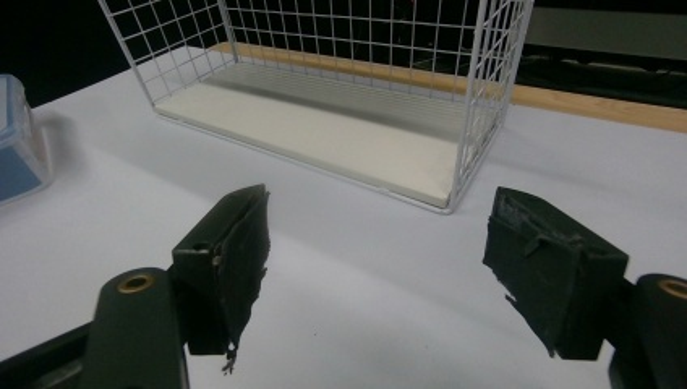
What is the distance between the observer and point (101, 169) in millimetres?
380

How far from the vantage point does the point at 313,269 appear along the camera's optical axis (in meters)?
0.257

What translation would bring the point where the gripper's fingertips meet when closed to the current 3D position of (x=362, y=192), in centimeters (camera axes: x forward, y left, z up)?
(20.3, -0.8, 0.8)

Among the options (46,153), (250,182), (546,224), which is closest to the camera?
(546,224)

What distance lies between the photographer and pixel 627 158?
322 millimetres

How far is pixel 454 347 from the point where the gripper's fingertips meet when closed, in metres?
0.138

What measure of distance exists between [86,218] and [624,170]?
487 millimetres

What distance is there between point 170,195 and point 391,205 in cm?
20.9

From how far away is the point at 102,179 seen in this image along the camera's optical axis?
0.366 m

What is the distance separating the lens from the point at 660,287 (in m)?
0.063

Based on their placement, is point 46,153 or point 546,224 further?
point 46,153

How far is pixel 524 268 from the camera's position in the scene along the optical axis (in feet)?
0.270

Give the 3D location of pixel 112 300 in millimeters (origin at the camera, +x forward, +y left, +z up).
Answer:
(61, 40, -19)

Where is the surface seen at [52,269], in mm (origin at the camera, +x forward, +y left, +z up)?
(278, 231, -60)

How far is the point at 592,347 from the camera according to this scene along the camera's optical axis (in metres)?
0.071

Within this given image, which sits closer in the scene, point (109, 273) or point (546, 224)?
point (546, 224)

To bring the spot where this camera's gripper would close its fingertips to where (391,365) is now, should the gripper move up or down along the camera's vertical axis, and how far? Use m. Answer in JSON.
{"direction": "down", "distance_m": 0.092}

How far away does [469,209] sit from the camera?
0.290 metres

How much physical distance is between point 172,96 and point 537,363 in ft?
1.620

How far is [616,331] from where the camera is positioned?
2.60 inches

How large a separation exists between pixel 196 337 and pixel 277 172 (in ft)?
0.928

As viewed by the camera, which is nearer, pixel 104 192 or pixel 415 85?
pixel 104 192

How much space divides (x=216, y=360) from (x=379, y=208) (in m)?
0.165

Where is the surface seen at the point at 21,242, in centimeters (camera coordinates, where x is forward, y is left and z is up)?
(30.5, 28.0, -4.2)

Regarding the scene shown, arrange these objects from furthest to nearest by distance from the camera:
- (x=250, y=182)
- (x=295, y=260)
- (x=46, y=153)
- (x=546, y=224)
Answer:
1. (x=46, y=153)
2. (x=250, y=182)
3. (x=295, y=260)
4. (x=546, y=224)

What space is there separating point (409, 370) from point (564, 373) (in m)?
0.084

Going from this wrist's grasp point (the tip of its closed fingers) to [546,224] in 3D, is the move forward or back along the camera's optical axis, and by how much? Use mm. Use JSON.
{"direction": "back", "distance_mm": 37}
